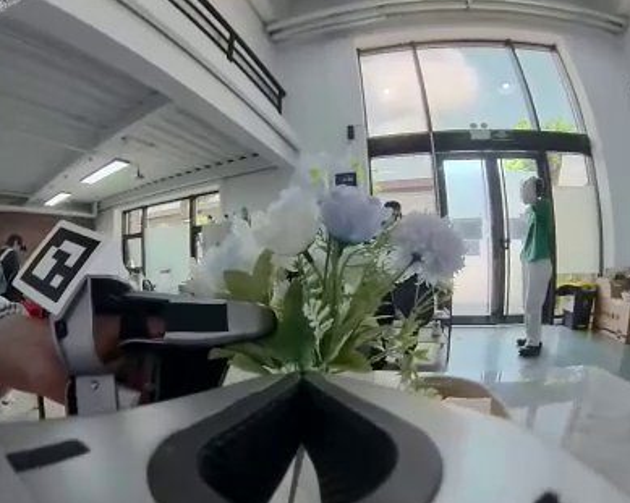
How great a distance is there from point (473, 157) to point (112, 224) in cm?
712.4

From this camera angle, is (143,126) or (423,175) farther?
(423,175)

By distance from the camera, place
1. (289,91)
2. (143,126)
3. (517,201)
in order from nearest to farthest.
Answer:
(143,126) < (517,201) < (289,91)

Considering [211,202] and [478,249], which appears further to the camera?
[211,202]

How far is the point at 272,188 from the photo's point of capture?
11.691 feet

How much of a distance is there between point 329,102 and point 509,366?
3.904m

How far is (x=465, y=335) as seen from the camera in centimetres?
267.6

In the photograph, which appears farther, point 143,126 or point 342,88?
point 342,88

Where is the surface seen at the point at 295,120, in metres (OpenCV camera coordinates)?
(-0.285, -1.999, 3.443)

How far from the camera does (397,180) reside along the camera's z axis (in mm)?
3264

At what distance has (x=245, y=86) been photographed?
6.665 feet

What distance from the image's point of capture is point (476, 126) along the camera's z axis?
285.6cm

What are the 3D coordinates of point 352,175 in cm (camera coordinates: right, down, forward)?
(50.6, -102.7, 319.6)

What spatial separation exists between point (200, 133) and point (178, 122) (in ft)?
1.202

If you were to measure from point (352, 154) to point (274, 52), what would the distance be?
2.370 meters

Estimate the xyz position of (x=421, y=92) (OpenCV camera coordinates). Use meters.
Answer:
(1.596, -2.344, 3.091)

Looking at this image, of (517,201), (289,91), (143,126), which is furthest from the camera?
(289,91)

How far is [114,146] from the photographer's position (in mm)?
2539

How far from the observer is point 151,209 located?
461.2 cm

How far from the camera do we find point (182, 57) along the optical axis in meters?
1.371

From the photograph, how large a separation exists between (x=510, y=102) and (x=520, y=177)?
1.164m

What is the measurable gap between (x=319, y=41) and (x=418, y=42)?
63.59 inches

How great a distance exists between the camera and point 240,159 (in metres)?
3.641
